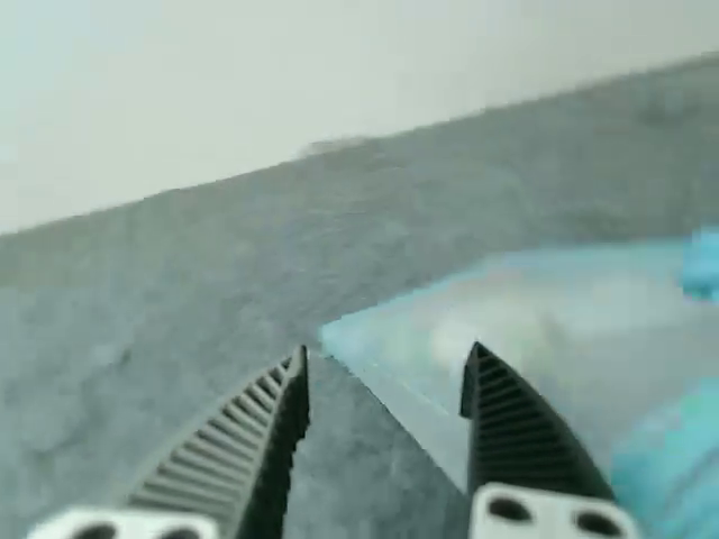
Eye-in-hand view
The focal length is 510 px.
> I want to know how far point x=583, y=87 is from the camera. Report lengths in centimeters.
I'd estimate 40.9 cm.
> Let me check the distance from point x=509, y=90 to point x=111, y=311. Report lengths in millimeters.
Straight line: 337 mm.
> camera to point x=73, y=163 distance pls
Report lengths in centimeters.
I'd say 38.2 cm.
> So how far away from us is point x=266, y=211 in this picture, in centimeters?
Point x=266, y=211 sits about 35.6 cm away.
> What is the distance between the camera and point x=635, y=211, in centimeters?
It's about 30.1 cm away.
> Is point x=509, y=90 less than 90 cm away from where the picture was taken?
Yep
